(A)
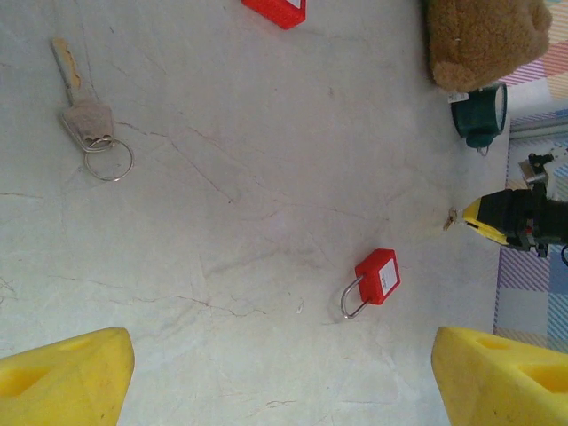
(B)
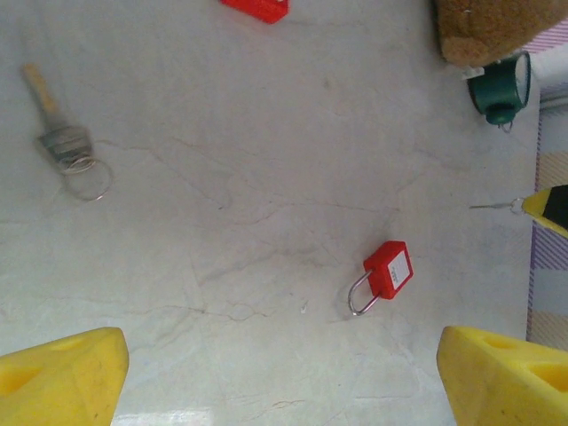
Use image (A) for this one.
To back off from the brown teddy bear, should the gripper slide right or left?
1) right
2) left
2
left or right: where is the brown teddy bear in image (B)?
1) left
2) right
2
